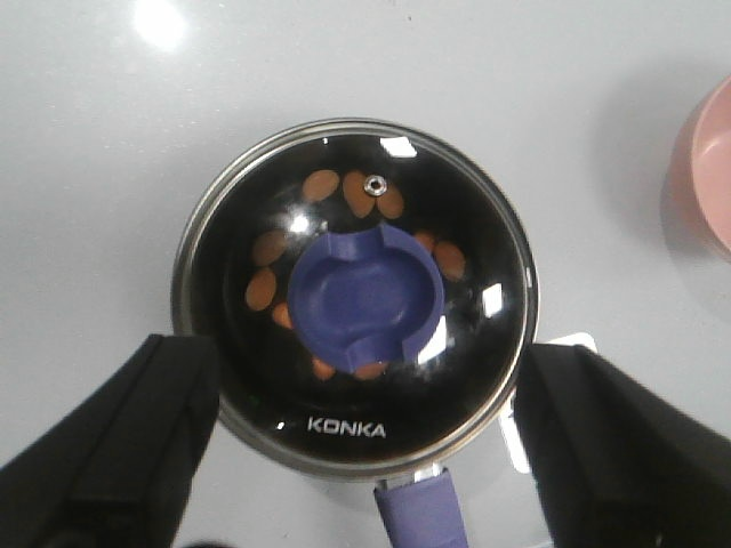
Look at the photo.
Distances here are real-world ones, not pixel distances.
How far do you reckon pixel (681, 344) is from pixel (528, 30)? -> Approximately 22.9 cm.
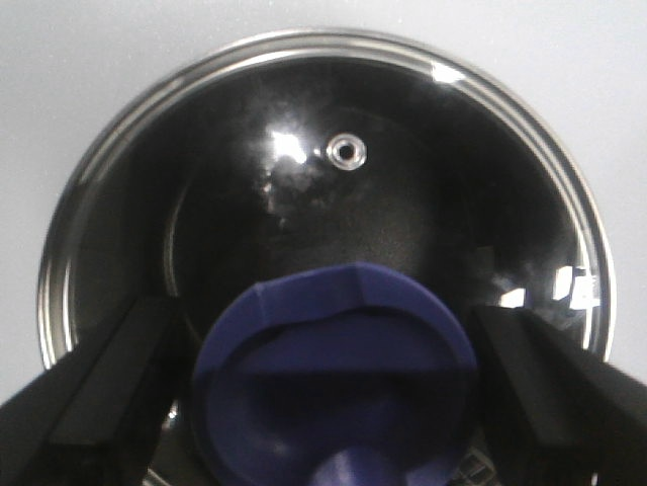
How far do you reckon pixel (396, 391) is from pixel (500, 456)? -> Approximately 2.4 cm.
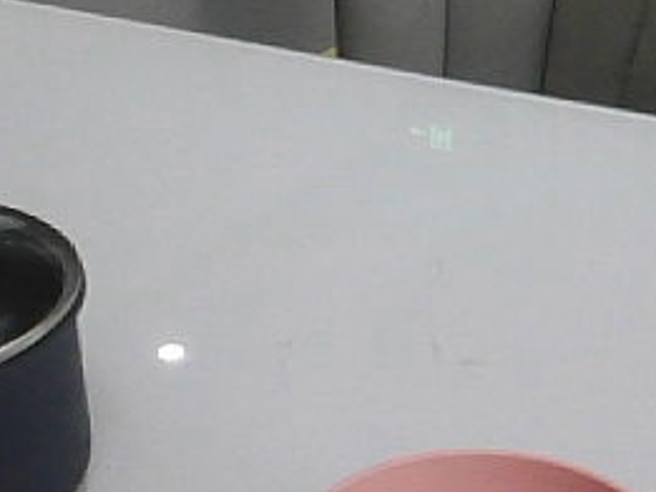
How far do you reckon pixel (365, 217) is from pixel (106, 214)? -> Approximately 15.4 cm.
